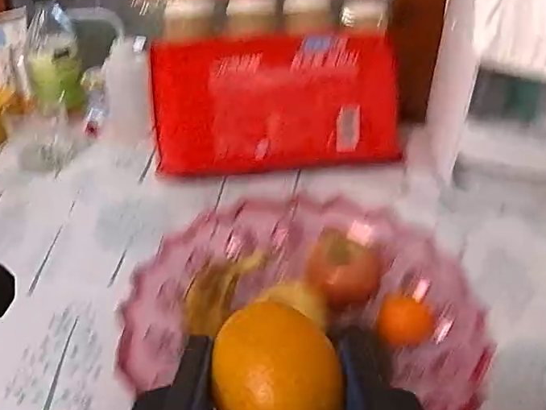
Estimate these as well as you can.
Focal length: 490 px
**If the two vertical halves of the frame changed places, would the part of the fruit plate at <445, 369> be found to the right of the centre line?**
no

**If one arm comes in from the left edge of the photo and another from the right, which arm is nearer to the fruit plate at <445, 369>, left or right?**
right

